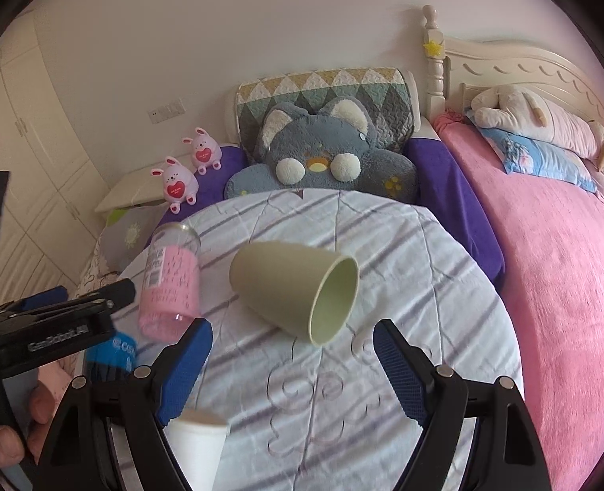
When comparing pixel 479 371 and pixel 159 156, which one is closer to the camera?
pixel 479 371

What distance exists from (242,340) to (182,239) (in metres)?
0.14

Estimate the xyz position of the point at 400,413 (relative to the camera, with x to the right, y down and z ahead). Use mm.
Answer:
(82, 135, 153)

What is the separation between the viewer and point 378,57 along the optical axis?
757mm

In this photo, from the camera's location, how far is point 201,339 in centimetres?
9.8

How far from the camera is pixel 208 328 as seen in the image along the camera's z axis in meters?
0.11

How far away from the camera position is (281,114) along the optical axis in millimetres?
766

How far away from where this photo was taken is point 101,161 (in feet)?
4.45

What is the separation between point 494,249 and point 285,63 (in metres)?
1.03

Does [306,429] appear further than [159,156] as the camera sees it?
No

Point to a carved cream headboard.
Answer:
(506, 62)

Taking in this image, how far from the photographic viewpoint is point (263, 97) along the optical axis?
0.82 meters

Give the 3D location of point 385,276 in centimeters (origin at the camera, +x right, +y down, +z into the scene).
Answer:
(8.7, 3.2, 24.4)

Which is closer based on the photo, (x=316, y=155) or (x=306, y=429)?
(x=306, y=429)

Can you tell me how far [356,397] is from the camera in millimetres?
172

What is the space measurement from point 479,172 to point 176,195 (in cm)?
92.2

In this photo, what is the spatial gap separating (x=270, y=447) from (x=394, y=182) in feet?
2.32

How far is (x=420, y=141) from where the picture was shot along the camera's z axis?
0.71 m
